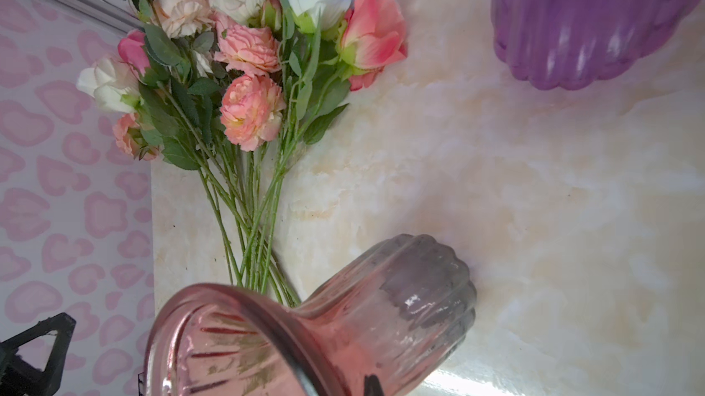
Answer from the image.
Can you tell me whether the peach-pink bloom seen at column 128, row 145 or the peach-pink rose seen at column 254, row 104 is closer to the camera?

peach-pink rose

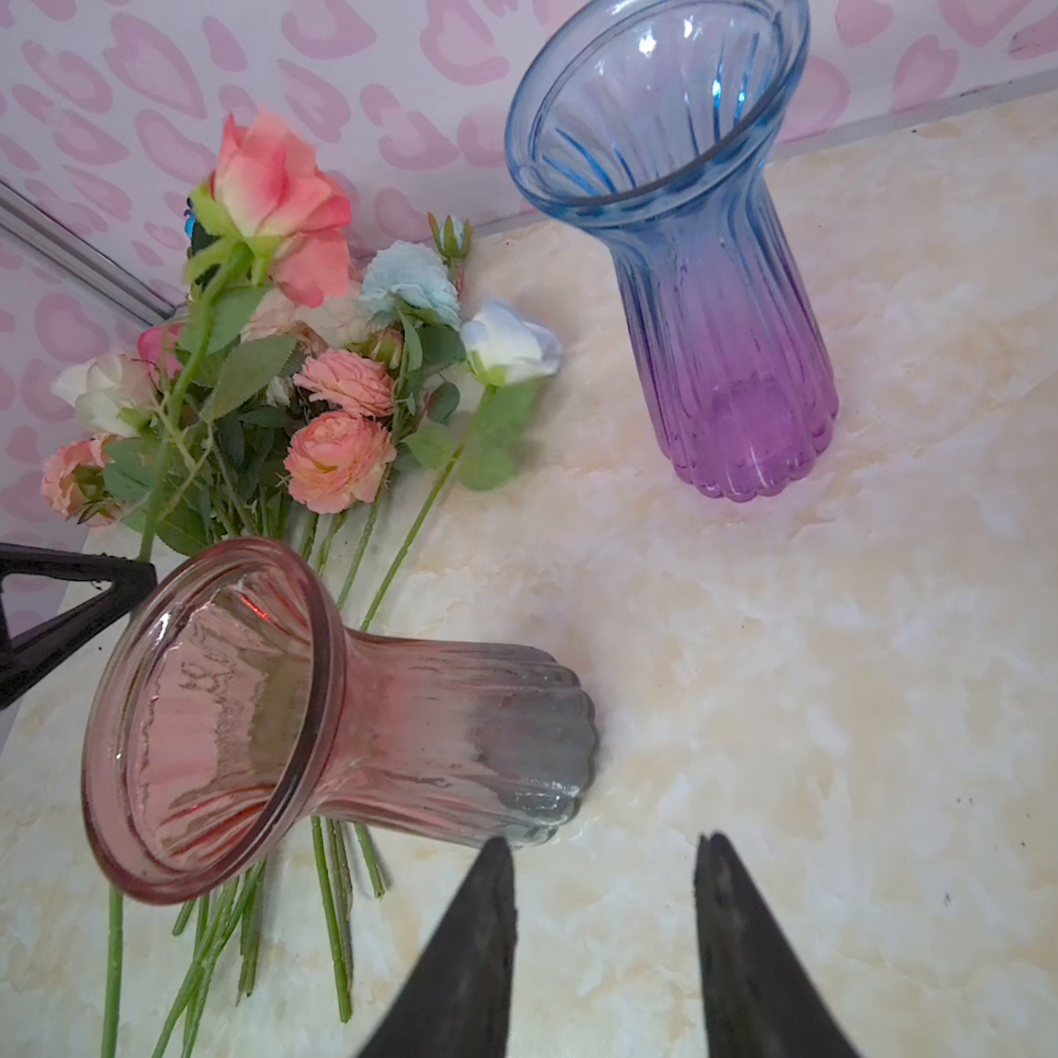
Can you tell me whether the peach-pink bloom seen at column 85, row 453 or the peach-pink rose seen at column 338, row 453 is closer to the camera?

peach-pink rose

